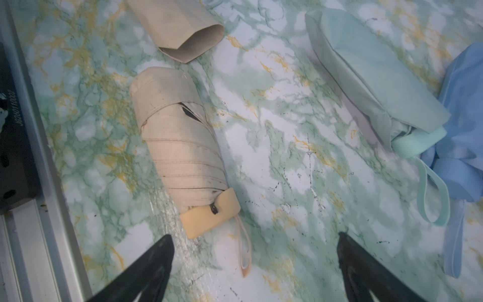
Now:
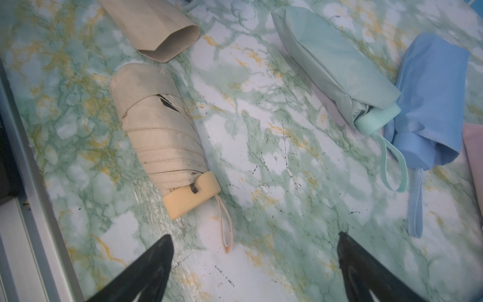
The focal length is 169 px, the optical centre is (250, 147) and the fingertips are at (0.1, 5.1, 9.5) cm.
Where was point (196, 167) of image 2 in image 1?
[216, 184]
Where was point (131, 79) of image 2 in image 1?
[153, 84]
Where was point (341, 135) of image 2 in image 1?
[372, 154]
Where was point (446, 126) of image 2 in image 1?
out of view
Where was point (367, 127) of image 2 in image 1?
[407, 151]
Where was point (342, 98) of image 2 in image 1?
[380, 115]
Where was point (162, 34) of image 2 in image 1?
[185, 32]
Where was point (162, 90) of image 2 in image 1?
[184, 98]
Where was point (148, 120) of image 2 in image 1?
[169, 131]
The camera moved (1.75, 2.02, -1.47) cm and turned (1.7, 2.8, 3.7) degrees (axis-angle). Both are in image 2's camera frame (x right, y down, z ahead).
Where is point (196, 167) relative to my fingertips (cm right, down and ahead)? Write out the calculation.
Same point in image 1: (216, 184)
Lens distortion: small
With the camera's turn undone = (216, 184) rotated by (-1.7, -2.8, -3.7) degrees = (210, 192)
Shift in y = 192 - 167 = 25 px
Pixels from centre = 192 - 147 = 45 px
Depth = (focal length * move down - pixels from centre * move ahead) / shift = (169 * 2.02 - 45 * (-1.47)) / 25 = (341.38 - (-66.15)) / 25 = 407.53 / 25 = 16.3 cm
Right of the camera ≈ -5.2 cm
Down from the camera ≈ 1.7 cm
From the fingertips = (right, down, depth) - fingertips = (-5.2, 1.7, 16.3) - (0.1, 5.1, 9.5) = (-5.3, -3.4, 6.8) cm
Between the fingers? no
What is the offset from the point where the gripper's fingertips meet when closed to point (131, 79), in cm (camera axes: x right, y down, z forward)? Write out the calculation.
Same point in image 1: (153, 84)
Lens distortion: small
With the camera's turn undone = (153, 84) rotated by (-1.7, -2.8, -3.7) degrees = (139, 95)
Shift in y = 95 - 79 = 16 px
Pixels from centre = 95 - 147 = -52 px
Depth = (focal length * move down - pixels from centre * move ahead) / shift = (169 * 2.02 - (-52) * (-1.47)) / 16 = (341.38 - 76.44) / 16 = 264.94 / 16 = 16.6 cm
Right of the camera ≈ -11.7 cm
Down from the camera ≈ -6.3 cm
From the fingertips = (right, down, depth) - fingertips = (-11.7, -6.3, 16.6) - (0.1, 5.1, 9.5) = (-11.8, -11.4, 7.1) cm
Between the fingers? no
